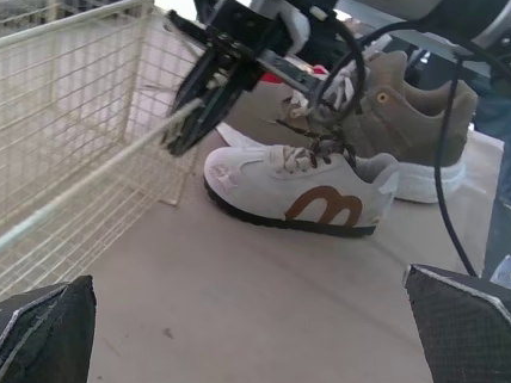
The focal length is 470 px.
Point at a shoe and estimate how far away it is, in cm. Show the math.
Position in the image: (275, 186)
Opposite edges: (205, 182), (393, 197)
Size in the image = sqrt((393 - 205)^2 + (197 - 182)^2) = 189 px
True size ≈ 15.8 cm
Depth = focal length * true size / size in the image = 470 * 15.8 / 189 = 39.3 cm
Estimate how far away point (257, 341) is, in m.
0.307
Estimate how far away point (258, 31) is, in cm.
28.0
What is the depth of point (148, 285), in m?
0.326
